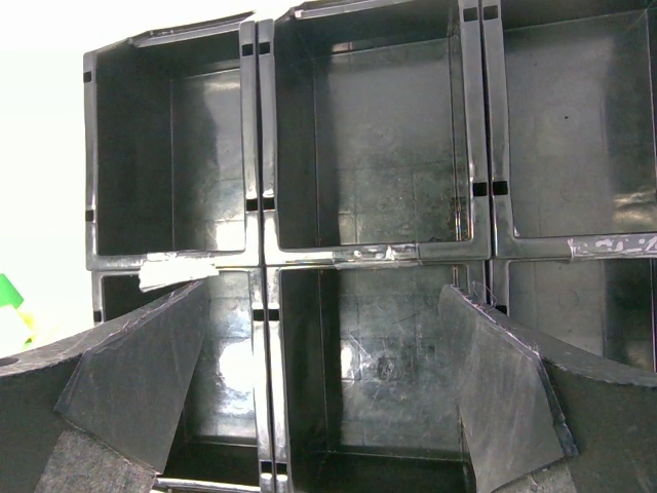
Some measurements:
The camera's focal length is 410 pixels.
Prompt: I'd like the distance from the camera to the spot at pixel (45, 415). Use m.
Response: I'd estimate 0.068 meters.

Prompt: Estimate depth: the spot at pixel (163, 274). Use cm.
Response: About 23.3 centimeters from the camera.

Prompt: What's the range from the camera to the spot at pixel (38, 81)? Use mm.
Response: 354 millimeters or so.

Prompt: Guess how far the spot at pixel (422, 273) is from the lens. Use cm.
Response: Somewhere near 28.2 centimeters.

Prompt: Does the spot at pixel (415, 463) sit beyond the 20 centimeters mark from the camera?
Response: Yep.

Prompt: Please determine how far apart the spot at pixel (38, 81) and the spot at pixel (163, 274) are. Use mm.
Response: About 261 millimeters apart.

